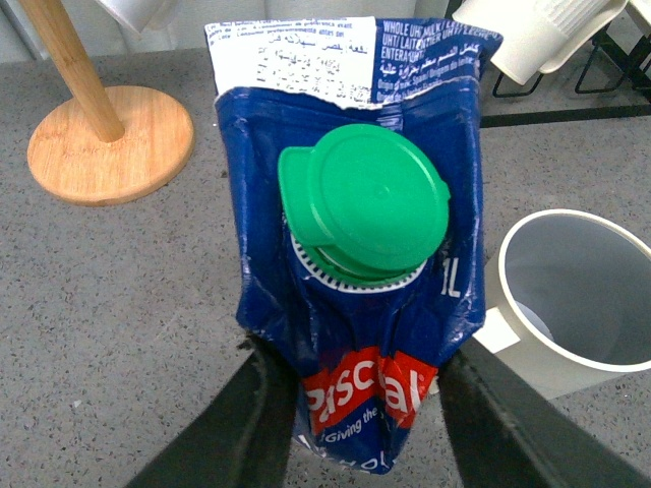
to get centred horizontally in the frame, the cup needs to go left.
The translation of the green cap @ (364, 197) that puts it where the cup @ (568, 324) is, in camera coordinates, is 6 inches to the right, 2 inches down and 7 inches forward.
